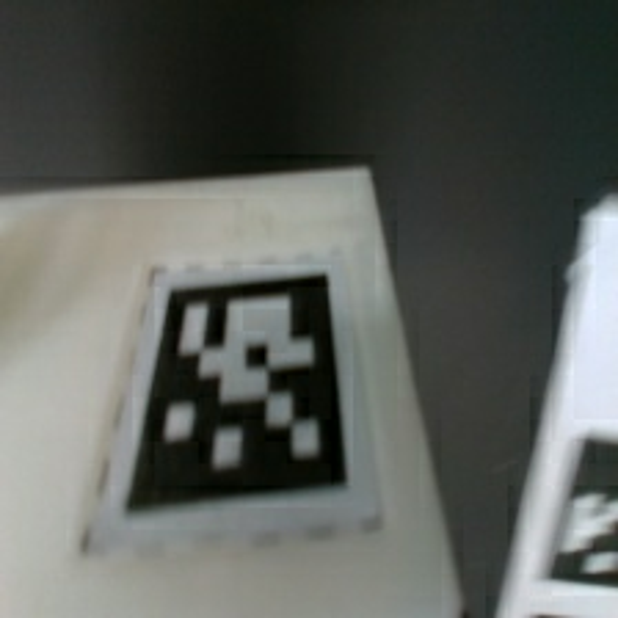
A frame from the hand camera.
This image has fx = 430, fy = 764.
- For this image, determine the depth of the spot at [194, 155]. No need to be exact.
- approximately 12 cm
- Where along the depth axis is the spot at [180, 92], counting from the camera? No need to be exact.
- approximately 12 cm
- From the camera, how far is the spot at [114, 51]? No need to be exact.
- approximately 11 cm
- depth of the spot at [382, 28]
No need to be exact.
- approximately 11 cm
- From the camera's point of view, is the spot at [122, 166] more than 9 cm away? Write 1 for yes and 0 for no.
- 1
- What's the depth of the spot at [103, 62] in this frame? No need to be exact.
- approximately 11 cm
